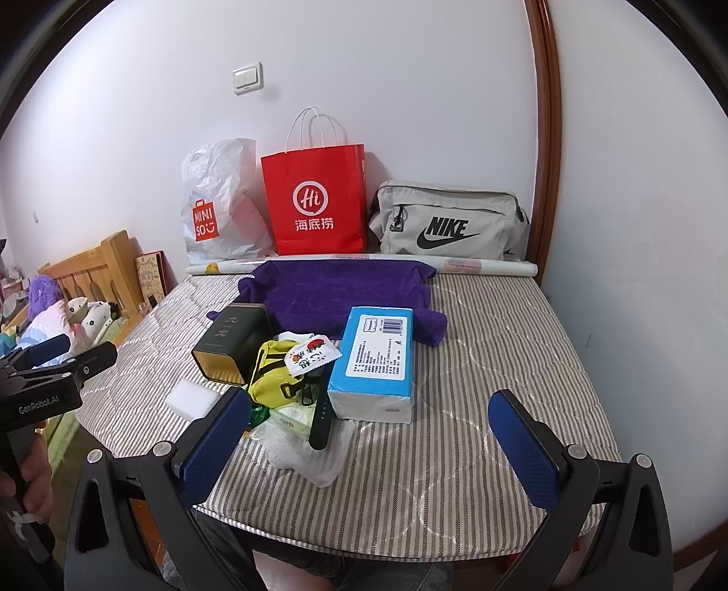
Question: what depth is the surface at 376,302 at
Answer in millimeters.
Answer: 513 mm

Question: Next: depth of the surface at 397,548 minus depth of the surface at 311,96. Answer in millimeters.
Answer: -369 mm

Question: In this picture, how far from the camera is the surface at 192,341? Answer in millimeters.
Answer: 447 mm

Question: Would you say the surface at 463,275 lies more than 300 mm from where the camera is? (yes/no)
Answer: yes

